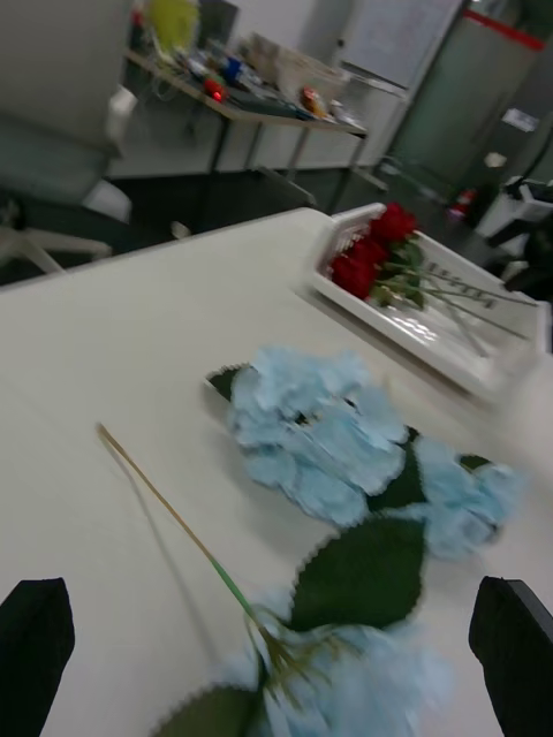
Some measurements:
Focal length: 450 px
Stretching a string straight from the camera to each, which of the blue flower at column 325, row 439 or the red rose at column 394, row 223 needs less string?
the blue flower
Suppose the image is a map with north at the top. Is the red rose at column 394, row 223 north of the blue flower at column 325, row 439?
yes
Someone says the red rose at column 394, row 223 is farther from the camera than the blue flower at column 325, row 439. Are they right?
yes
